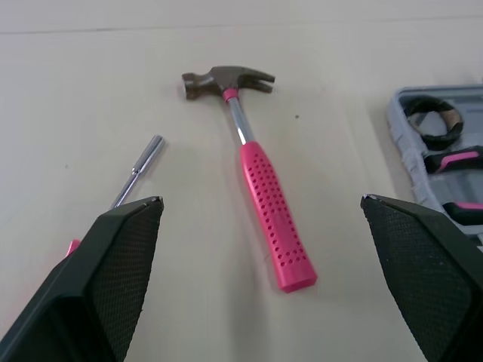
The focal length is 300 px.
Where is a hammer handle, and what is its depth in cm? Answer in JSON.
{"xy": [294, 269], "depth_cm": 17.4}
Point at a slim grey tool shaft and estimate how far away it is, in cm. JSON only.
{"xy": [158, 142], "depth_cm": 22.5}
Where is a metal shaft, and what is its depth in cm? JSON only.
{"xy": [244, 130], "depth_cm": 23.3}
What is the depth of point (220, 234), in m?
0.196
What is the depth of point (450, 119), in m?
0.230
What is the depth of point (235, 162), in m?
0.222
